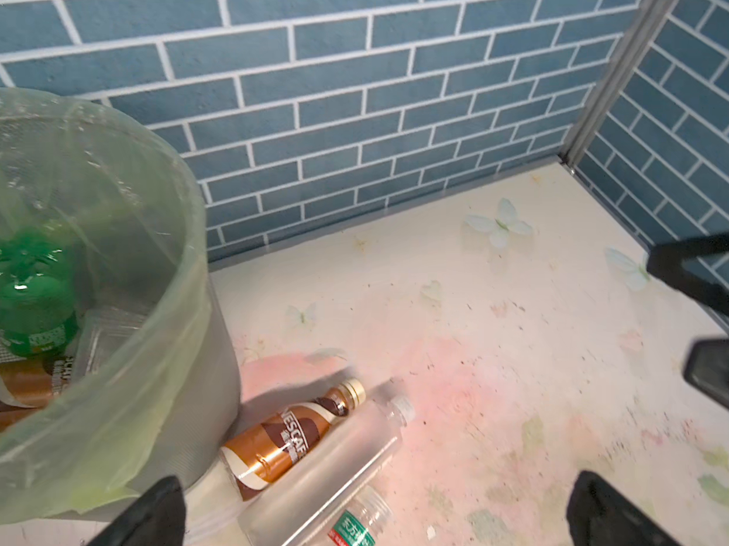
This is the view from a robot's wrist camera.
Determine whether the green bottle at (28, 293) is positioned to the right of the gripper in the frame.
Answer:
no
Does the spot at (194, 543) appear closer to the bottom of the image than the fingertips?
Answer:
yes
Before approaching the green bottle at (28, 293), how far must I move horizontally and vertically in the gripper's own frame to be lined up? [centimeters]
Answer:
28.3 centimeters left and 7.8 centimeters down
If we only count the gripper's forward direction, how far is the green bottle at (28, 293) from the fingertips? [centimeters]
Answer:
roughly 22.3 centimeters
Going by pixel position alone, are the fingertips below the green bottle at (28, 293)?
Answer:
yes
